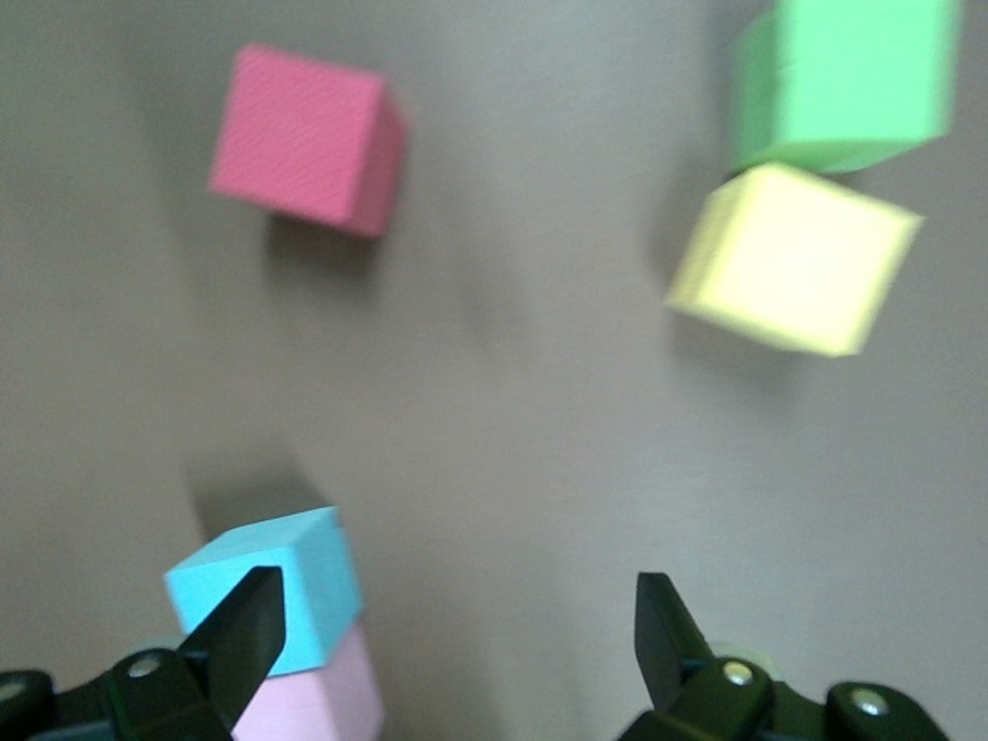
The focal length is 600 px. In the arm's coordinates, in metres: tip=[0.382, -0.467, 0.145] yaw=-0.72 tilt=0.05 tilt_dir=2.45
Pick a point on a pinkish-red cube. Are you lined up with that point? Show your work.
Pinkish-red cube: at (314, 130)
Spot straight below the gripper: (493, 469)
Gap right in the image ~ -0.068 m
Gap up in the image ~ 0.157 m
Image right, in the arm's axes = (cos(yaw), sin(yaw)) = (cos(-0.72), sin(-0.72)) = (0.752, -0.659)
Image up, in the arm's axes = (-sin(yaw), cos(yaw)) = (0.659, 0.752)
Move = gap right * image right + gap up * image up = -0.068 * (0.752, -0.659) + 0.157 * (0.659, 0.752) = (0.052, 0.163) m
Target = tip + move = (0.382, -0.467) + (0.052, 0.163) = (0.434, -0.304) m
Distance to move = sqrt(0.052**2 + 0.163**2) = 0.171 m
Lined up (within 0.02 m)? 0.171 >= 0.02, so no
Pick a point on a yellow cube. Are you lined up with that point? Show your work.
Yellow cube: at (794, 258)
Spot straight below the gripper: (493, 469)
Gap right in the image ~ 0.126 m
Gap up in the image ~ 0.101 m
Image right, in the arm's axes = (cos(yaw), sin(yaw)) = (cos(-0.72), sin(-0.72)) = (0.752, -0.659)
Image up, in the arm's axes = (-sin(yaw), cos(yaw)) = (0.659, 0.752)
Move = gap right * image right + gap up * image up = 0.126 * (0.752, -0.659) + 0.101 * (0.659, 0.752) = (0.161, -0.007) m
Target = tip + move = (0.382, -0.467) + (0.161, -0.007) = (0.543, -0.474) m
Distance to move = sqrt(0.161**2 + (-0.007)**2) = 0.161 m
Lined up (within 0.02 m)? 0.161 >= 0.02, so no
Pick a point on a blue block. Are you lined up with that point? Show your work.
Blue block: at (303, 544)
Spot straight below the gripper: (493, 469)
Gap right in the image ~ -0.088 m
Gap up in the image ~ -0.025 m
Image right, in the arm's axes = (cos(yaw), sin(yaw)) = (cos(-0.72), sin(-0.72)) = (0.752, -0.659)
Image up, in the arm's axes = (-sin(yaw), cos(yaw)) = (0.659, 0.752)
Move = gap right * image right + gap up * image up = -0.088 * (0.752, -0.659) + (-0.025) * (0.659, 0.752) = (-0.083, 0.039) m
Target = tip + move = (0.382, -0.467) + (-0.083, 0.039) = (0.299, -0.428) m
Distance to move = sqrt((-0.083)**2 + 0.039**2) = 0.092 m
Lined up (within 0.02 m)? 0.092 >= 0.02, so no
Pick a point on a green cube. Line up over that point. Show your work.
Green cube: at (842, 81)
Spot straight below the gripper: (493, 469)
Gap right in the image ~ 0.142 m
Gap up in the image ~ 0.169 m
Image right, in the arm's axes = (cos(yaw), sin(yaw)) = (cos(-0.72), sin(-0.72)) = (0.752, -0.659)
Image up, in the arm's axes = (-sin(yaw), cos(yaw)) = (0.659, 0.752)
Move = gap right * image right + gap up * image up = 0.142 * (0.752, -0.659) + 0.169 * (0.659, 0.752) = (0.218, 0.034) m
Target = tip + move = (0.382, -0.467) + (0.218, 0.034) = (0.600, -0.433) m
Distance to move = sqrt(0.218**2 + 0.034**2) = 0.221 m
Lined up before the move (within 0.02 m)? 0.221 >= 0.02, so no
